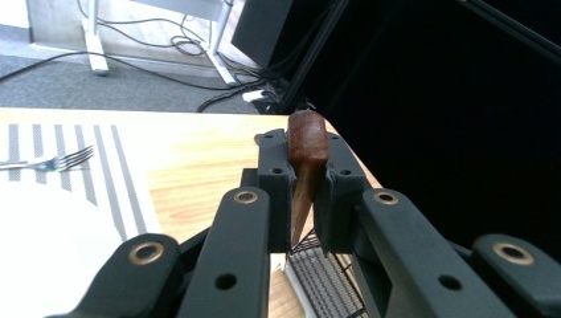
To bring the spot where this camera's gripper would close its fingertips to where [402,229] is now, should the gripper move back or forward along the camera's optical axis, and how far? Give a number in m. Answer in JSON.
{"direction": "back", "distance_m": 0.047}

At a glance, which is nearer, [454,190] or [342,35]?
[454,190]

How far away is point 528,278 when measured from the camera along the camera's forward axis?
0.173 feet

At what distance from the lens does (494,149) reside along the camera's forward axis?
1.036m

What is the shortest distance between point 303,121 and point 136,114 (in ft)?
1.523

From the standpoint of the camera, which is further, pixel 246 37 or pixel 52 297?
pixel 246 37

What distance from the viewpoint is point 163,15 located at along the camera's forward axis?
222.4 centimetres

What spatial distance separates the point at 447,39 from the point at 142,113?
115.4 cm

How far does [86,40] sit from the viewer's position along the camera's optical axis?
1573 millimetres

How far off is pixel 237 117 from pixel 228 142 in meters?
0.091

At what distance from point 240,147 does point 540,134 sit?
1.014 meters

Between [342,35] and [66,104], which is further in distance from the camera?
[342,35]

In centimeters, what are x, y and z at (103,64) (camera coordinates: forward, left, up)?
(148.7, 92.2, 49.5)

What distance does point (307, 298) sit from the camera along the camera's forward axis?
36.5 centimetres

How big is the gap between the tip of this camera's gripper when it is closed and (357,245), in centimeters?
3.8

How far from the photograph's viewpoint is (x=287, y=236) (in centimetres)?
8.8

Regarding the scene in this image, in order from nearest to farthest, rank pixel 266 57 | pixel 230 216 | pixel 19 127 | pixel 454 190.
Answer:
1. pixel 230 216
2. pixel 19 127
3. pixel 454 190
4. pixel 266 57

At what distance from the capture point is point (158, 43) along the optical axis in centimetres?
193.9

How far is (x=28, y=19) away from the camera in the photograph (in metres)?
1.449

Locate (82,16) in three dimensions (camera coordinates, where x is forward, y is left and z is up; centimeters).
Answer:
(165.3, 114.9, 82.8)

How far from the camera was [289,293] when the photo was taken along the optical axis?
37.7cm

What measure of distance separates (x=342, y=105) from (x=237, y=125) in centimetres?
111.6

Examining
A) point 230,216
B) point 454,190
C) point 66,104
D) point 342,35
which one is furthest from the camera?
point 342,35

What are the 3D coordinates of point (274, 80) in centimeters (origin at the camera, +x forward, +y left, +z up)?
(206.6, 4.4, 56.8)

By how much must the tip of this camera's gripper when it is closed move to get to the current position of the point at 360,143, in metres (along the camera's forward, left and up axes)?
(1.373, -0.403, 0.082)

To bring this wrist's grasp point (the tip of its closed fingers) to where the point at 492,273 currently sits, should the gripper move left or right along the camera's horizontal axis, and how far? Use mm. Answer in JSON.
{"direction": "right", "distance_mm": 33}

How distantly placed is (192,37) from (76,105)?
1204mm
